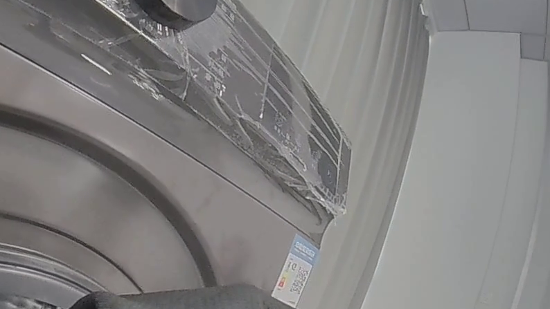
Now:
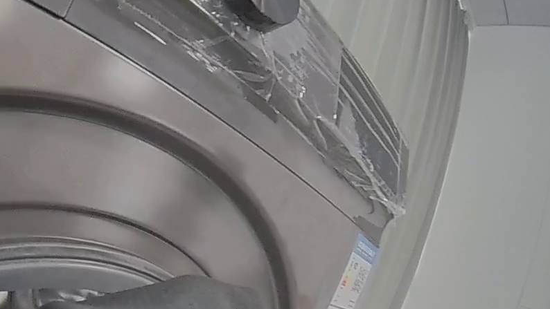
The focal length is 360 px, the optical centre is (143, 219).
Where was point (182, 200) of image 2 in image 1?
[99, 203]
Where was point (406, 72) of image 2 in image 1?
[365, 75]
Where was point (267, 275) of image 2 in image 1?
[195, 278]
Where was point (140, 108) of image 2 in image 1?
[48, 111]
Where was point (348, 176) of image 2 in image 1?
[279, 176]
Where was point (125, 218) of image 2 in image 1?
[38, 221]
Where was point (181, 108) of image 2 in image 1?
[89, 109]
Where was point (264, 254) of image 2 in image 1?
[191, 257]
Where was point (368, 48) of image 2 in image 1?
[326, 52]
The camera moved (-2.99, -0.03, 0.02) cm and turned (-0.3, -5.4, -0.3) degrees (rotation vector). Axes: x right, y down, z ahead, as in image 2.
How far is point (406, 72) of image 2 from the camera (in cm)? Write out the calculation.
In image 1: (365, 75)
Lens distortion: too large to triangulate
Depth ≈ 137.1 cm
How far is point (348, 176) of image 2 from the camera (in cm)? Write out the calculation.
In image 1: (279, 176)
Lens distortion: too large to triangulate
Depth ≈ 27.2 cm
